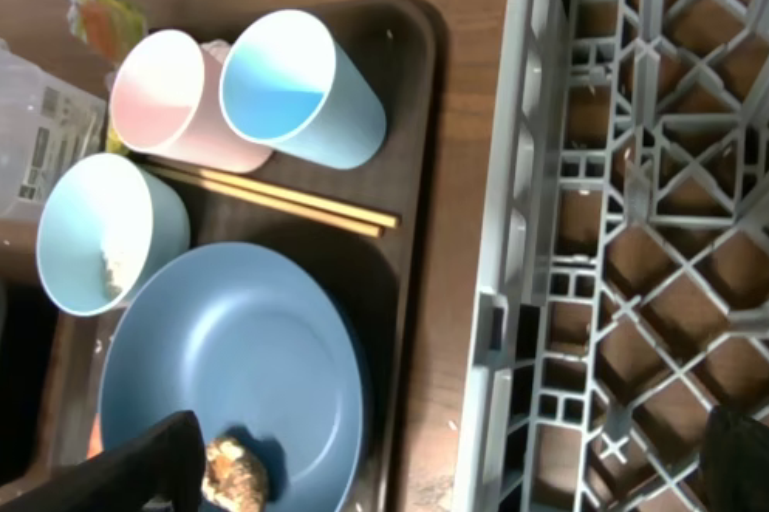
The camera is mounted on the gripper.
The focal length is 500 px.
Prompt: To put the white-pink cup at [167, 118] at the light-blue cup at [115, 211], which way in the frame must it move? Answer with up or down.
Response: down

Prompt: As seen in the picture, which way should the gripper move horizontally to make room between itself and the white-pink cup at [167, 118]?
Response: right

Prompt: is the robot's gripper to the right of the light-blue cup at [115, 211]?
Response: Yes.

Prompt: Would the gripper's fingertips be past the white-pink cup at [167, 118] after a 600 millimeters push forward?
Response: Yes.

